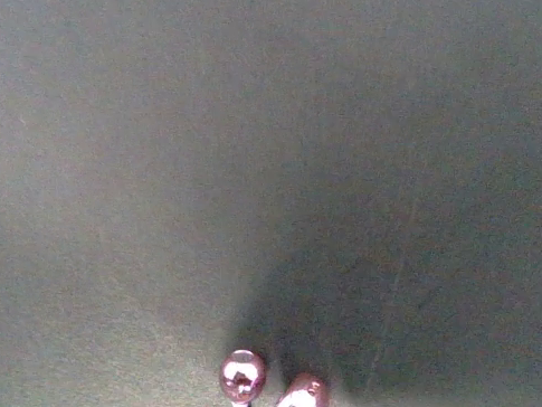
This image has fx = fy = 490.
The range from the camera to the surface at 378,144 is 13.0 centimetres.
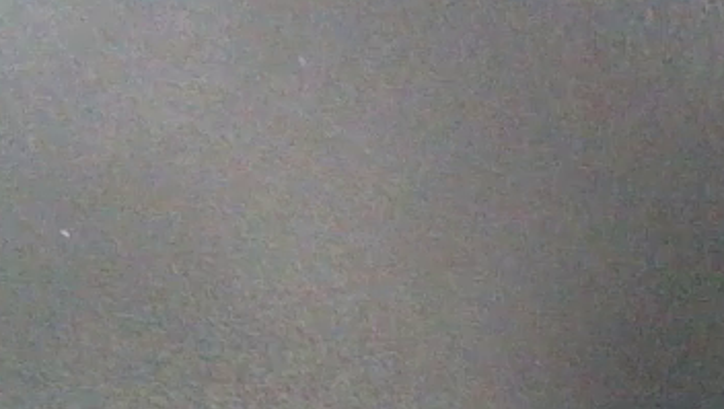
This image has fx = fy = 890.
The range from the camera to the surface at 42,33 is 16.3 centimetres.
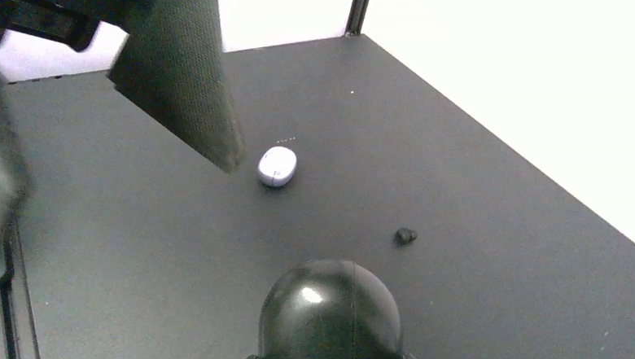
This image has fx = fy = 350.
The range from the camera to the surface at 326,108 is 60.8 centimetres.
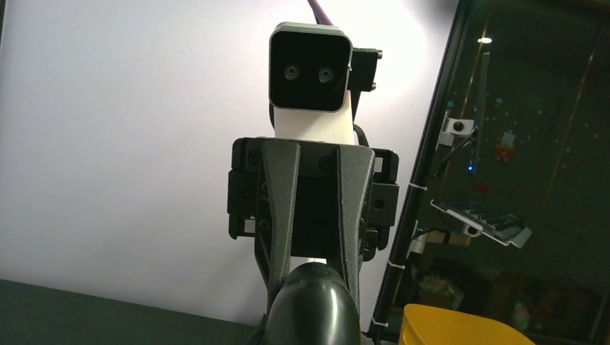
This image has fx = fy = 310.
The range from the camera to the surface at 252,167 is 18.2 centimetres.
